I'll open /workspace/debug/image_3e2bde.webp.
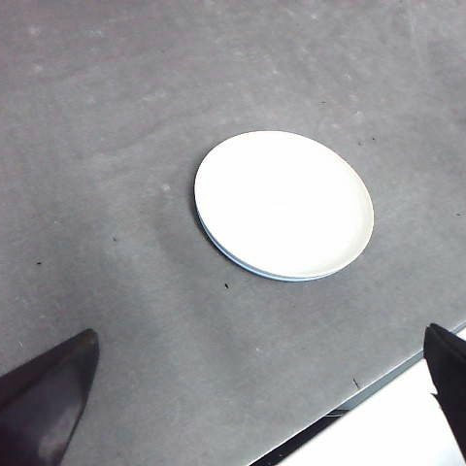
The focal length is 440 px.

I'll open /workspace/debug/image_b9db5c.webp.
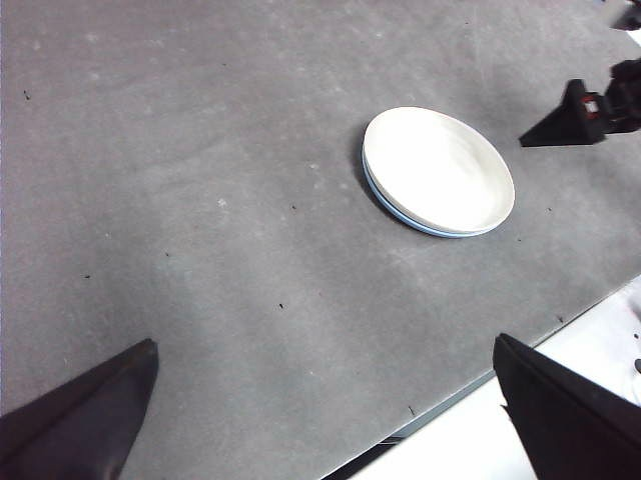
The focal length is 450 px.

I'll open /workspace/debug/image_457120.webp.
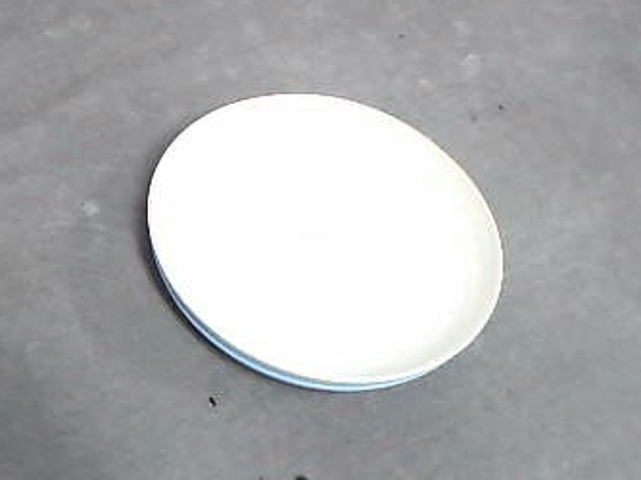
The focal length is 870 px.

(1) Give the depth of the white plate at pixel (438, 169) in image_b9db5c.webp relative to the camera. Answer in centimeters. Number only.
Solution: 58.8
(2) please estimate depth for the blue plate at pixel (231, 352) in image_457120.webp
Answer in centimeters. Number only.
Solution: 46.5
